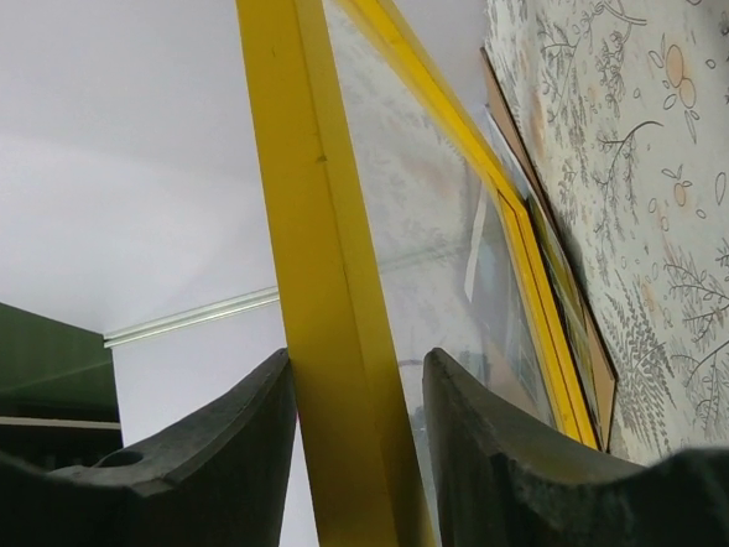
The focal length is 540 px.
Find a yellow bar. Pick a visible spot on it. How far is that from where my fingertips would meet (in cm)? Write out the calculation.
Where the fingertips would meet: at (359, 356), depth ≈ 14.9 cm
Yellow bar: at (366, 488), depth ≈ 11.7 cm
Ahead = object depth − fingertip depth = 11.7 − 14.9 = -3.2 cm
Right of the fingertips ≈ 0.2 cm
Down from the fingertips ≈ 2.5 cm
Distance = √(ahead² + right² + down²) = √((-3.2)² + 0.2² + 2.5²) = 4.1 cm
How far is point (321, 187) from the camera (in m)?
0.128
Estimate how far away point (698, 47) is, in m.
0.141
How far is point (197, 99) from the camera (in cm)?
57.4
